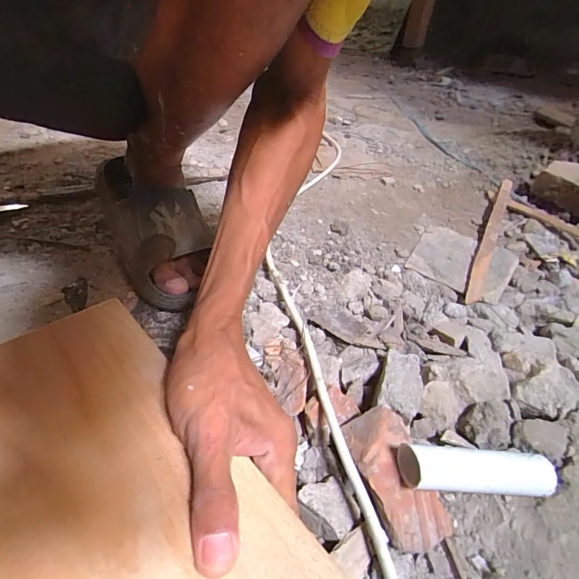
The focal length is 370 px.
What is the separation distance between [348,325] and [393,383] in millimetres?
104

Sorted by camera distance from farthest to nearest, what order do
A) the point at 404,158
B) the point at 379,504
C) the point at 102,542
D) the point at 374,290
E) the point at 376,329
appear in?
1. the point at 404,158
2. the point at 374,290
3. the point at 376,329
4. the point at 379,504
5. the point at 102,542

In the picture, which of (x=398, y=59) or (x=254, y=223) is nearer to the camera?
(x=254, y=223)

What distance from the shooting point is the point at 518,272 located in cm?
57.4

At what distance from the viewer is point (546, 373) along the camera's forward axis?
1.256 ft

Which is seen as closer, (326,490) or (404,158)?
(326,490)

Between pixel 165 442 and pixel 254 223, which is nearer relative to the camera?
pixel 165 442

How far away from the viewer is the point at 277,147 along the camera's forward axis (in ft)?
1.104

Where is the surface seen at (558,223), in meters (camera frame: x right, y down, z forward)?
(0.522, -0.128, 0.715)

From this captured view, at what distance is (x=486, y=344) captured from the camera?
1.483 ft

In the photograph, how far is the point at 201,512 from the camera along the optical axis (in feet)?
0.627

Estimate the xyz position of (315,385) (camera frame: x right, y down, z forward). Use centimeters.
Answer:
(2.5, 9.4, 35.8)

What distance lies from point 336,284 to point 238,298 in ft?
0.820

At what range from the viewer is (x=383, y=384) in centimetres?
35.7

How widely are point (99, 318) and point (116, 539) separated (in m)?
0.162

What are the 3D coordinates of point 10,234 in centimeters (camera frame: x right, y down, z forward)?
(-39.6, -7.9, 51.9)

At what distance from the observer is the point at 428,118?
1.182m

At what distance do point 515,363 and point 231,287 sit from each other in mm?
343

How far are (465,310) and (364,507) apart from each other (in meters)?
0.321

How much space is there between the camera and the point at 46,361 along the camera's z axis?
0.848ft

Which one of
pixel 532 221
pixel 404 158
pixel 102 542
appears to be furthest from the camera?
pixel 404 158

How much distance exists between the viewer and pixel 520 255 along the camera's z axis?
2.009 feet

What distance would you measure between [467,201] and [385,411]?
593mm
